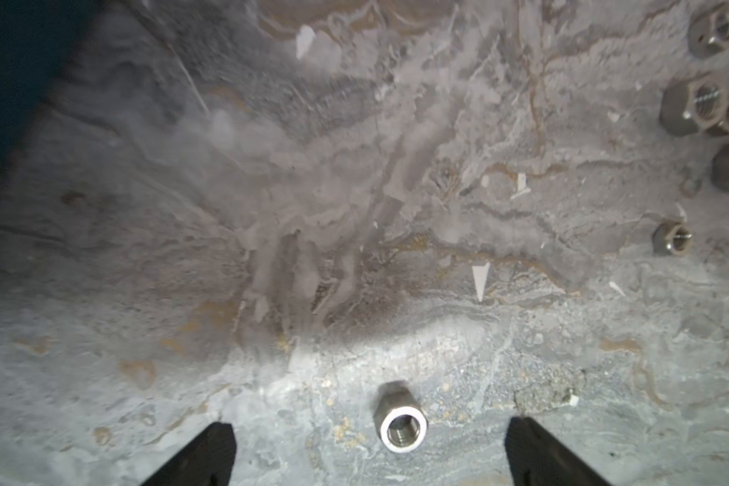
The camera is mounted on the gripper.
Along the hand's own axes, what displacement gets it to the nut at pixel 693,98? Spell it out. Seventeen centimetres to the right / nine centimetres up / eleven centimetres forward
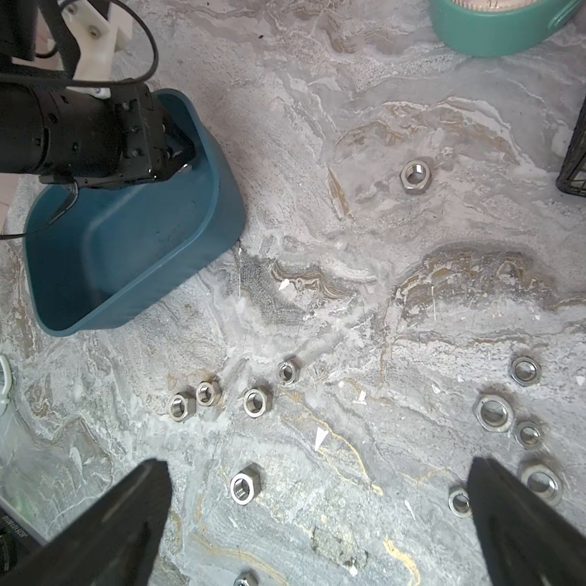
Along the hand's own axes, what displacement gets it to the teal storage box at pixel 478,33? Spell it out. Thirteen centimetres to the right / fourteen centimetres up / twenty-six centimetres forward
